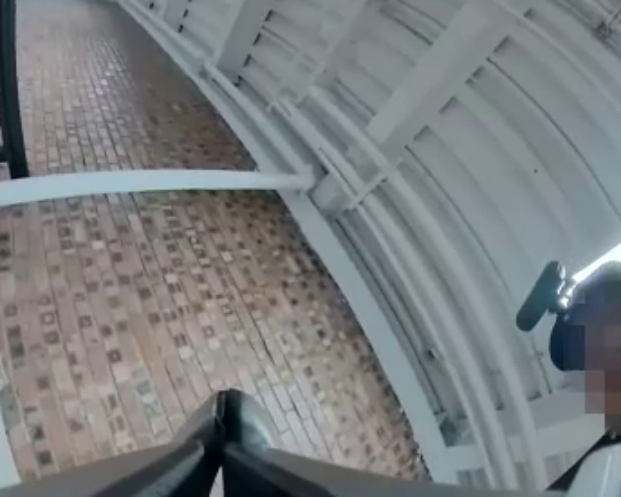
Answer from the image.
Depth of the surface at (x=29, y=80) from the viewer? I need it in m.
1.32
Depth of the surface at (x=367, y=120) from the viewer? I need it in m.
2.29
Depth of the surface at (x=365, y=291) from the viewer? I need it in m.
1.98
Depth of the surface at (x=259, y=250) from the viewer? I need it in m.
1.57
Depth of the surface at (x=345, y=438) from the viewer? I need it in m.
1.19
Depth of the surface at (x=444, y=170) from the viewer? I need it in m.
2.01
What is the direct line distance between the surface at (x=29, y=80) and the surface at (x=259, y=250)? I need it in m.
2.33
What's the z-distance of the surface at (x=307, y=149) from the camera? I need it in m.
2.38
